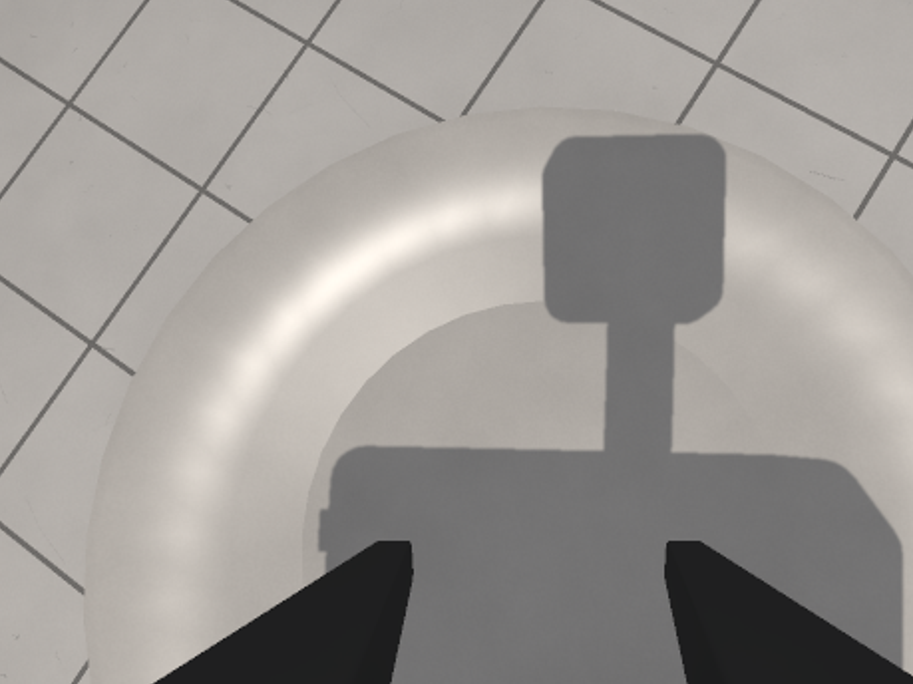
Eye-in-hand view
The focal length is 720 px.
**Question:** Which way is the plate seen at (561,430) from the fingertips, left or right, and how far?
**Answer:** right: 6 millimetres

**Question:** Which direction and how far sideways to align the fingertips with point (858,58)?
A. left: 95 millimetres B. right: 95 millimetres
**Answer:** B

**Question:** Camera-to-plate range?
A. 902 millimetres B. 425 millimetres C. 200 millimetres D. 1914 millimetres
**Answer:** C

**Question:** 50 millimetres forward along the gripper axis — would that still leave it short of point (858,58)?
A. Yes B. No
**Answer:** A

